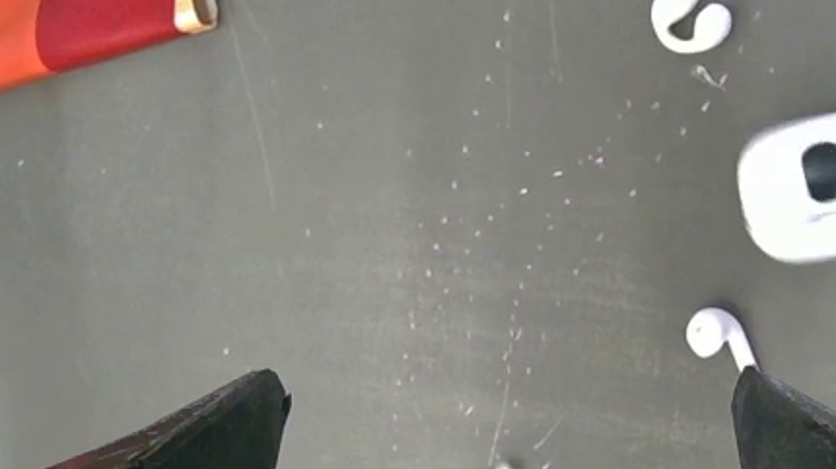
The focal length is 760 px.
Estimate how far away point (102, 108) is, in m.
0.386
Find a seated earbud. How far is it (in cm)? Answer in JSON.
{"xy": [714, 329], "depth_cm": 27.1}
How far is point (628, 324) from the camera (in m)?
0.293
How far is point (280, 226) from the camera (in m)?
0.351
